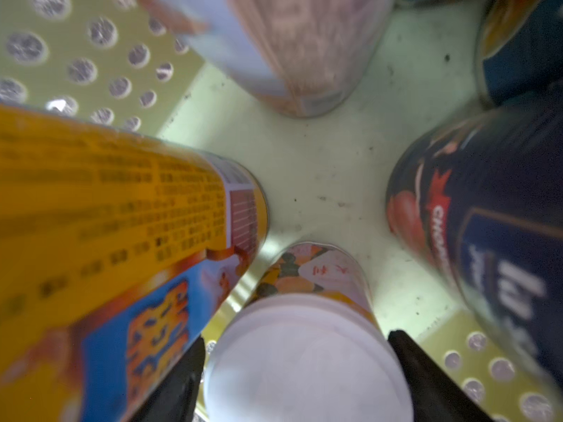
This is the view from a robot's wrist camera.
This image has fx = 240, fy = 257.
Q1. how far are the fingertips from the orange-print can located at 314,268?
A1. 3.2 cm

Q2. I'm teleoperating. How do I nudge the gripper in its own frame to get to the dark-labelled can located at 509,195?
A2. 4.3 cm right / 6.9 cm up / 1.8 cm back

